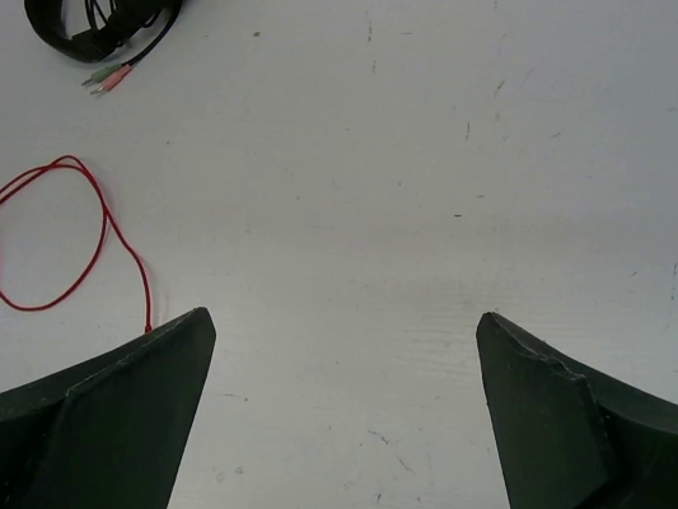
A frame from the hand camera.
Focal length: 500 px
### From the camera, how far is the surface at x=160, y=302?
Its depth is about 41.1 centimetres.

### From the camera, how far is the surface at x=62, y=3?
Its depth is about 57.1 centimetres.

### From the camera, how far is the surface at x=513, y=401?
Its depth is about 11.4 centimetres.

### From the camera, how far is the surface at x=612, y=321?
Its depth is about 30.0 centimetres.

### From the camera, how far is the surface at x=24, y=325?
Its depth is about 44.9 centimetres.

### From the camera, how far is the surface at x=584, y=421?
Its depth is about 7.7 centimetres.

